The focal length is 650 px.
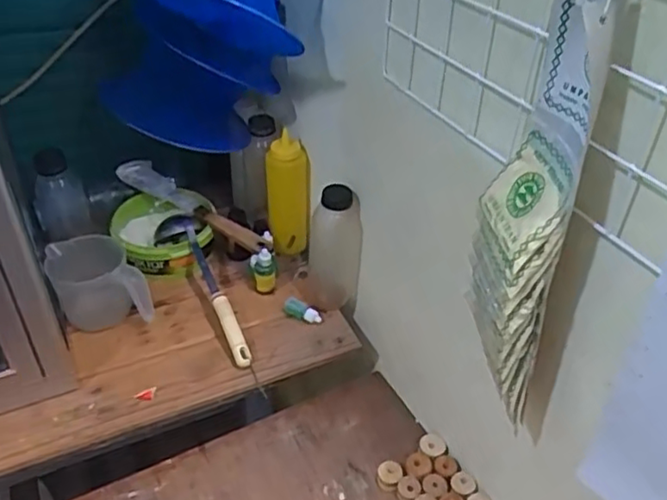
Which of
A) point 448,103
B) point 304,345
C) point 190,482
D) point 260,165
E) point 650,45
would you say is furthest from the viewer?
point 260,165

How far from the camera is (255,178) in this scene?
3.497 feet

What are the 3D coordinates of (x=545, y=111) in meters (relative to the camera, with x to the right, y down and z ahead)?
(0.169, -0.110, 0.515)

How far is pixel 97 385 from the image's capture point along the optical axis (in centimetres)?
82.4

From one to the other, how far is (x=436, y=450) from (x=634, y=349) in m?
0.414

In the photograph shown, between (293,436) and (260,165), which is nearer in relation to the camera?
(293,436)

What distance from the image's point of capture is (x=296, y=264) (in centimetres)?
100.1

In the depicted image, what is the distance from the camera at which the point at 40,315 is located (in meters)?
0.743

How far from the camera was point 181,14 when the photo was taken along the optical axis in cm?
75.3

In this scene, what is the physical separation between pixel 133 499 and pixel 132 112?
564 millimetres

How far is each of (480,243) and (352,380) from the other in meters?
0.447

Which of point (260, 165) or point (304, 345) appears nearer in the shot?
point (304, 345)

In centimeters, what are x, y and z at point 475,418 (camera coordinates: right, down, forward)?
(18.5, 22.0, 84.6)

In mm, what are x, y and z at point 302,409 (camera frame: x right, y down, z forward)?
(-44, 225, 912)

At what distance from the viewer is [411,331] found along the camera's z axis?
961 millimetres

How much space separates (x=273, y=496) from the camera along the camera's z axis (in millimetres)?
813

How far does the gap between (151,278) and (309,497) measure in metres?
0.392

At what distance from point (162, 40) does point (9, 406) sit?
49.0 cm

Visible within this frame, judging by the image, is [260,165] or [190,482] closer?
[190,482]

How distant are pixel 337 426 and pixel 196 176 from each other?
46.6 centimetres

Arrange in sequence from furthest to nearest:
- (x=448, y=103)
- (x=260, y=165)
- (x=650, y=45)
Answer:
(x=260, y=165) > (x=448, y=103) > (x=650, y=45)

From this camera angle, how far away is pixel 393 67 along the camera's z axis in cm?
71.1

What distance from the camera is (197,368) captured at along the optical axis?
0.856 metres
